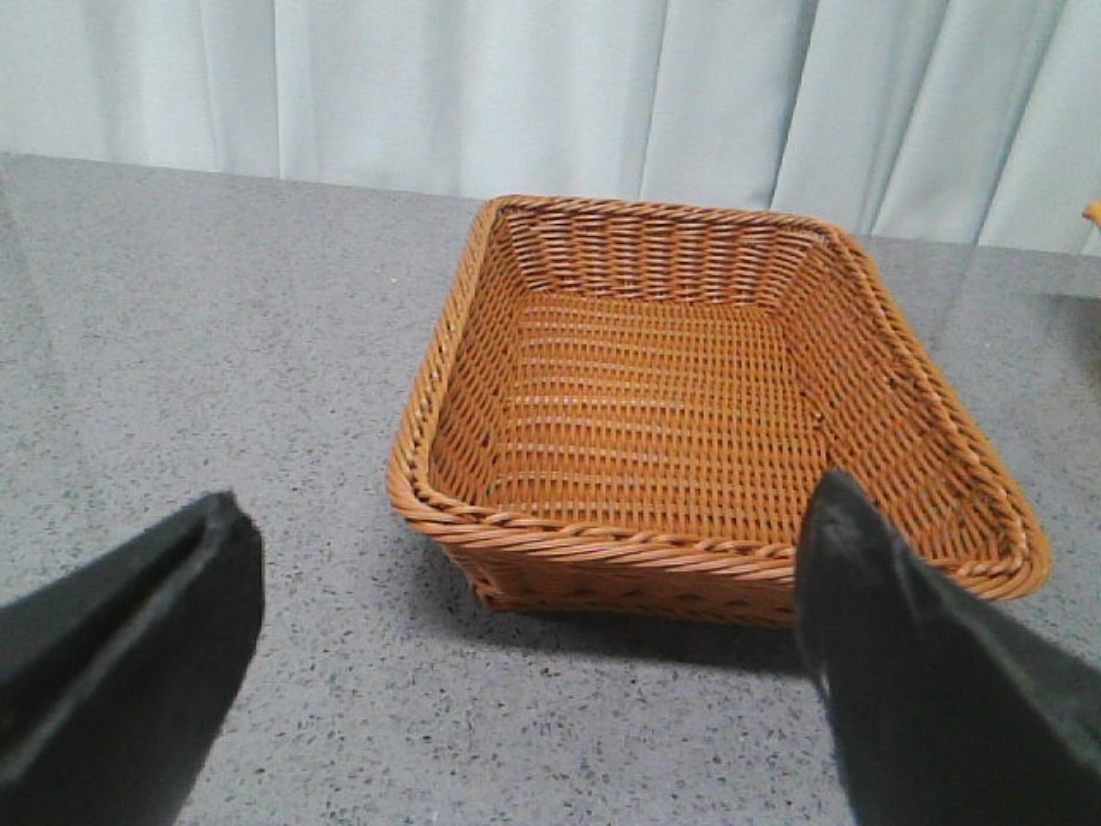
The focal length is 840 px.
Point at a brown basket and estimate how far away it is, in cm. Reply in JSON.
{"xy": [688, 431], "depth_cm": 44.6}
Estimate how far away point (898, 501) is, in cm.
37.4
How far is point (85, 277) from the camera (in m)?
0.560
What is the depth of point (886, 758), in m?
0.086
